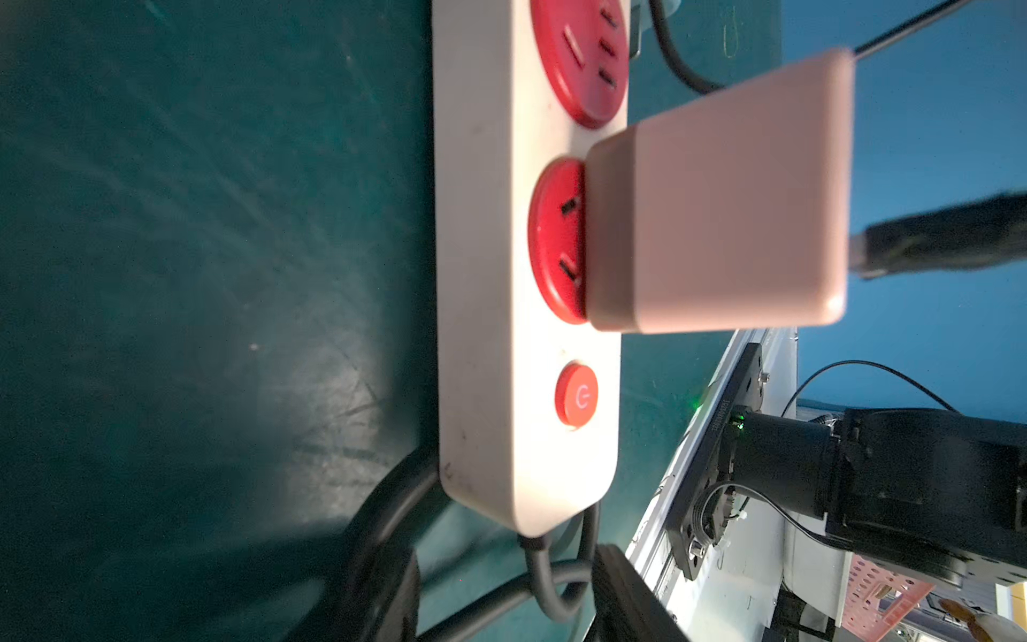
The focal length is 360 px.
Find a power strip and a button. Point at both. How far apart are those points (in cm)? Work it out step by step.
Power strip: pixel (529, 368), depth ~ 8.0 cm
Button: pixel (575, 384), depth ~ 8.8 cm
Offset in the image plane ~ 1.2 cm
Depth offset = 8.8 - 8.0 = 0.8 cm
Total distance = sqrt(offset in the image plane**2 + depth offset**2) = sqrt(1.2**2 + 0.8**2) = 1.4 cm
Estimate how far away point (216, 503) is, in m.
0.07
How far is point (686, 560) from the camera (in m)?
0.24
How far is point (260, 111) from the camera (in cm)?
6.7
